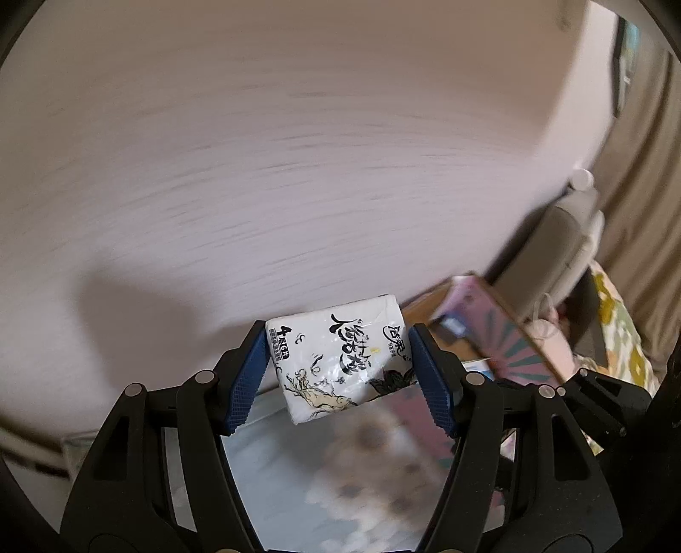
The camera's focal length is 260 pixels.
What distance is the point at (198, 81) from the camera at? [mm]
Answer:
83 mm from the camera.
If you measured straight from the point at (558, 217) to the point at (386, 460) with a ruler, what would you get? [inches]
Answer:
Estimated: 18.9 in.
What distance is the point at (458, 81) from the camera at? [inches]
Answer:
The point at (458, 81) sits about 6.2 in away.
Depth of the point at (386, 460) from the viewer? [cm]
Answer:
24.4 cm from the camera.
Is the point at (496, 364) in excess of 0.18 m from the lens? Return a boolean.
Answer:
true
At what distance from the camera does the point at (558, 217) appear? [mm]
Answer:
354 mm or so.
